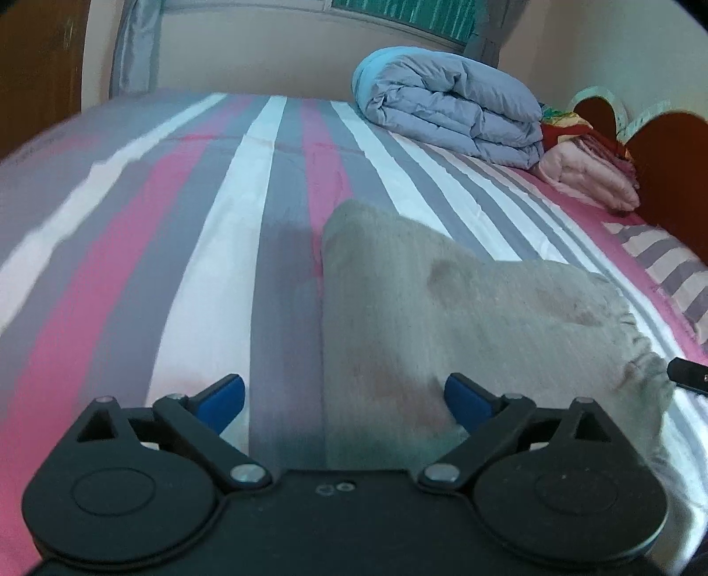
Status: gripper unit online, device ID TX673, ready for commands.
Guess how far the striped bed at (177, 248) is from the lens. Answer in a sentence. In camera coordinates, the striped bed at (177, 248) has a depth of 241 mm.
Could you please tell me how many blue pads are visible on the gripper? Two blue pads.
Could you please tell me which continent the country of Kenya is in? Kenya is in Africa.
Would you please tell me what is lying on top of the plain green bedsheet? The sheet is actually striped, not plain green; a greyish cloth and some bedding are on it.
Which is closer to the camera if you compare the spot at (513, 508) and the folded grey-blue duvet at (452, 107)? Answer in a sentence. The nearer to the camera, of the spot at (513, 508) and the folded grey-blue duvet at (452, 107), is the spot at (513, 508).
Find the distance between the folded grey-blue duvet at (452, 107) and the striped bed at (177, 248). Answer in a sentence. The segment joining the folded grey-blue duvet at (452, 107) and the striped bed at (177, 248) has a length of 777 mm.
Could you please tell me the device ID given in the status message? The device ID is TX673.
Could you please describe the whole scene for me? A bed with a striped sheet fills most of the view, with a crumpled greyish cloth lying near the front. Folded bedding is piled towards the back, beside a brown headboard, and there is a window with curtains behind it. The black gripper with blue pads is visible along the bottom edge.
